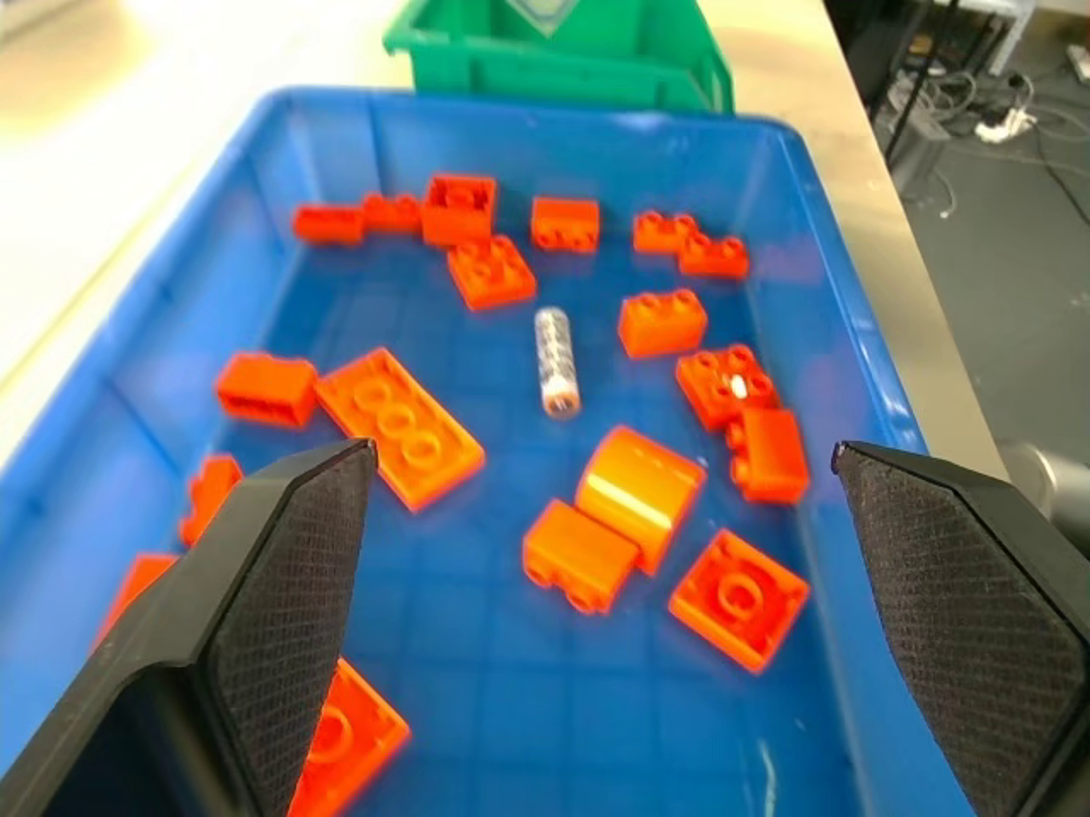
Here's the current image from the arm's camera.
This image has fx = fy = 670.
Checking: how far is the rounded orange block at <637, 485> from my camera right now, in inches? From where the picture was taken, the rounded orange block at <637, 485> is about 8.0 in away.
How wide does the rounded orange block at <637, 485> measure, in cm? The true width of the rounded orange block at <637, 485> is 3.3 cm.
